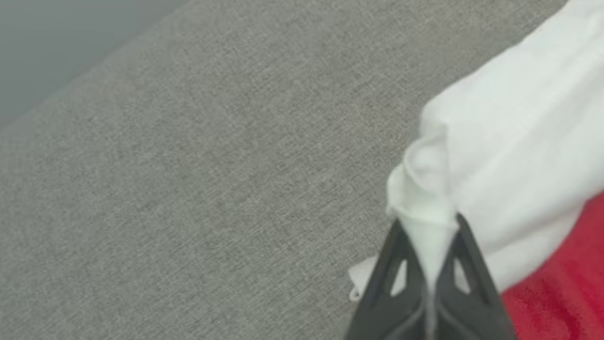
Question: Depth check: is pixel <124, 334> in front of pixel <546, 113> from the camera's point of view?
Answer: No

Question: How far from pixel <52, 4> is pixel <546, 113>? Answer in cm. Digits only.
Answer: 48.9

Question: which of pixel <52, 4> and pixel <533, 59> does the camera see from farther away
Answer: pixel <52, 4>

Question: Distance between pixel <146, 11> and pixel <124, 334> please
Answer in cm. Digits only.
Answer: 38.9

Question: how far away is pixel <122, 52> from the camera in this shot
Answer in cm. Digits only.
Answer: 31.0

